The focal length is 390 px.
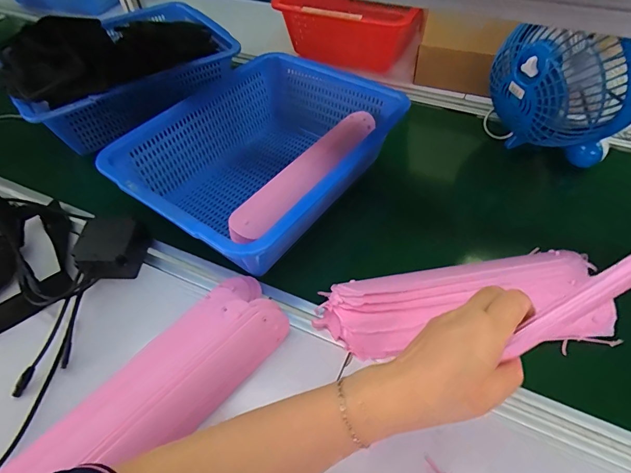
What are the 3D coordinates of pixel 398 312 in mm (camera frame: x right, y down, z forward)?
(92, 85, 436)

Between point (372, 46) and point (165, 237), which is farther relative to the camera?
point (372, 46)

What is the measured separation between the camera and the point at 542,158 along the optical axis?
0.71 meters

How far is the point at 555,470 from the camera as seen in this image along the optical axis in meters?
0.38

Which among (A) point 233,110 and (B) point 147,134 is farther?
(A) point 233,110

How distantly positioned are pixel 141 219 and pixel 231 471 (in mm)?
366

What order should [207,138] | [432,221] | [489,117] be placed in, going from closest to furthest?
[207,138], [489,117], [432,221]

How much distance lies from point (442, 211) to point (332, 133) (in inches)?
16.40

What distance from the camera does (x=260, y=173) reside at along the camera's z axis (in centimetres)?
72.8

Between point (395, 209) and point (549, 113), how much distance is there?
15.41 inches

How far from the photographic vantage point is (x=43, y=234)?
58.4 centimetres

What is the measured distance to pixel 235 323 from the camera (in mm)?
439

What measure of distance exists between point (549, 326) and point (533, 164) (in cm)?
55.7

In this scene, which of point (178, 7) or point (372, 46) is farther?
point (372, 46)

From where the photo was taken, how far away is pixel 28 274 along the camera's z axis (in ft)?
1.63

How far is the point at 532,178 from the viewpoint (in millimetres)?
755

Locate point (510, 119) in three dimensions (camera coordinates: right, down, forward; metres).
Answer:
(0.313, -0.188, 0.627)

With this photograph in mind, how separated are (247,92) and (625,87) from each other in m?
0.56

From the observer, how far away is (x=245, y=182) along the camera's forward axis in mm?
715

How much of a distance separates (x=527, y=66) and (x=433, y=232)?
0.43 meters

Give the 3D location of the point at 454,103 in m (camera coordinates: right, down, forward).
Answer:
(0.270, -0.258, 0.757)

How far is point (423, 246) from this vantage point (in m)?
0.93

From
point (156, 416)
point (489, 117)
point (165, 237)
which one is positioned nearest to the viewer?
point (156, 416)
